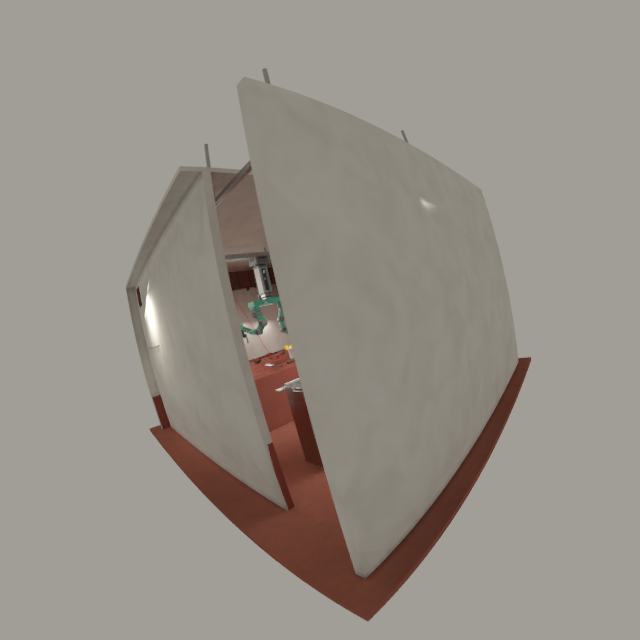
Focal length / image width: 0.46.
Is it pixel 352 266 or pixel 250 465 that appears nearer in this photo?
pixel 352 266

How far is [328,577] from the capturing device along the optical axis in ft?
3.951

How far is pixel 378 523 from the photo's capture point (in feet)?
4.114

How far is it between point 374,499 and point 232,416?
4.479 feet

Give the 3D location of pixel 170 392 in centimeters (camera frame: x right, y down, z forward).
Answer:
(-218.1, 105.7, 386.7)

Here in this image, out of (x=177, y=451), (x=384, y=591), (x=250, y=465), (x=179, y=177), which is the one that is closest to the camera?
(x=384, y=591)

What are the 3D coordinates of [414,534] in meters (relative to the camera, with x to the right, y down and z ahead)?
(0.568, 1.289, 1.396)

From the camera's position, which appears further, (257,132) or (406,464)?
(406,464)

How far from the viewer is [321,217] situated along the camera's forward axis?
4.092 feet

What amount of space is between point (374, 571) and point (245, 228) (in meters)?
3.562

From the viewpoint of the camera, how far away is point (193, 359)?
263.1 cm

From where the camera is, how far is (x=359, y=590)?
1.067m

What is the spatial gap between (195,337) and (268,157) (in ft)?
5.976

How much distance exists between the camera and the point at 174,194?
79.76 inches

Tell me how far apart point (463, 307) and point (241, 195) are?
215.6 cm

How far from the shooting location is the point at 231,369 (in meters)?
2.011

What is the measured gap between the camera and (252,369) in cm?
458.1

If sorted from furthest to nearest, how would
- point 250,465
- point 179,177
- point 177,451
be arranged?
point 177,451 → point 250,465 → point 179,177

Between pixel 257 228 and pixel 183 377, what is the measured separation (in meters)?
2.017

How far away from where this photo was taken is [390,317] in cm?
149.0

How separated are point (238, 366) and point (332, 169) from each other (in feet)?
4.417

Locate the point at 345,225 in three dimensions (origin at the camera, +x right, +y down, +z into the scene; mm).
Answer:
(120, -446, 1349)

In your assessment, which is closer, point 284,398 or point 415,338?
point 415,338
